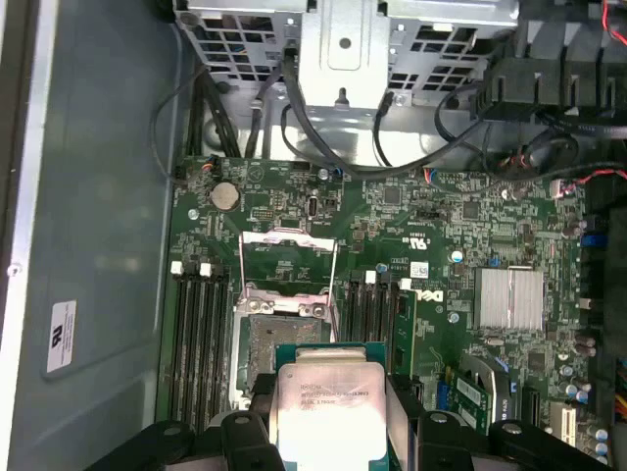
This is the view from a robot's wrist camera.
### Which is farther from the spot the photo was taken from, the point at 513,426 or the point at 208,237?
The point at 208,237 is more distant.

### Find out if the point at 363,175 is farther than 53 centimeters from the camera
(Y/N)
N

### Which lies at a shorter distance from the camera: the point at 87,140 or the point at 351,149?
The point at 87,140, I think.

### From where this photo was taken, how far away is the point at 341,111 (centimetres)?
About 21.5 centimeters.

